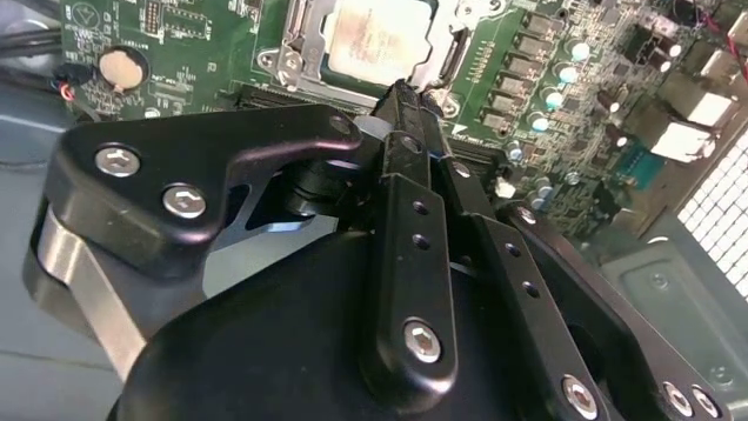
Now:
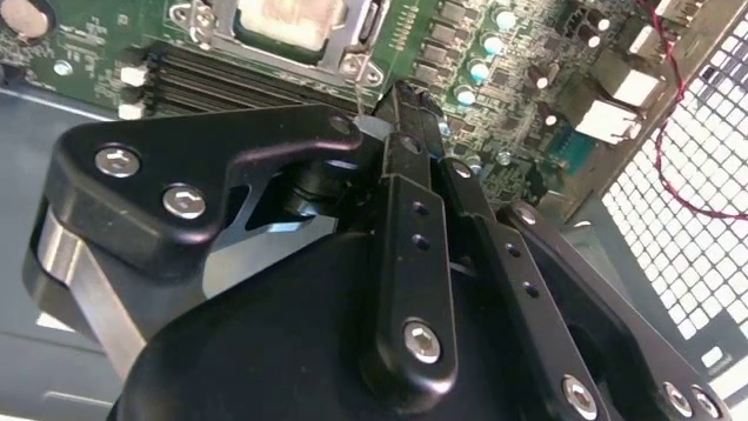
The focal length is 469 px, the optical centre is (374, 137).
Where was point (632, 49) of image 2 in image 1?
[701, 72]
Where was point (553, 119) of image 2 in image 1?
[624, 140]
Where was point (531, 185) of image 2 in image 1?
[599, 202]
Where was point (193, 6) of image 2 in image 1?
[281, 52]
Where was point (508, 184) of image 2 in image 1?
[576, 202]
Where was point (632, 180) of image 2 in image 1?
[710, 197]
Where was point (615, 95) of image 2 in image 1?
[690, 116]
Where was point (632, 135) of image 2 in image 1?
[706, 154]
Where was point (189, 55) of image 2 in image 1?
[275, 97]
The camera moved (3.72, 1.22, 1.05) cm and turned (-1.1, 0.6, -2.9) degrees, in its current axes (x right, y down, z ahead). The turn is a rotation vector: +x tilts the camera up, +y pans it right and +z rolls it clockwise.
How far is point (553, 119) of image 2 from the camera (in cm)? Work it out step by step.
Same point in image 1: (624, 140)
Lens distortion: small
Without the rotation = (624, 140) rotated by (1.1, -0.6, 2.9) degrees = (617, 143)
Disparity in x = 617 - 553 = 64 px
Pixels from centre = 617 - 374 = 243 px
Depth = (focal length × move right - pixels from centre × move ahead) / disparity = (469 × 3.72 - 243 × 1.05) / 64 = (1744.68 - 255.15) / 64 = 1489.53 / 64 = 23.3 cm
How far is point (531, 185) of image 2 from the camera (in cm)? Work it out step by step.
Same point in image 1: (599, 202)
Lens distortion: small
Without the rotation = (599, 202) rotated by (1.1, -0.6, 2.9) degrees = (589, 204)
Disparity in x = 589 - 531 = 58 px
Pixels from centre = 589 - 374 = 215 px
Depth = (focal length × move right - pixels from centre × move ahead) / disparity = (469 × 3.72 - 215 × 1.05) / 58 = (1744.68 - 225.75) / 58 = 1518.93 / 58 = 26.2 cm
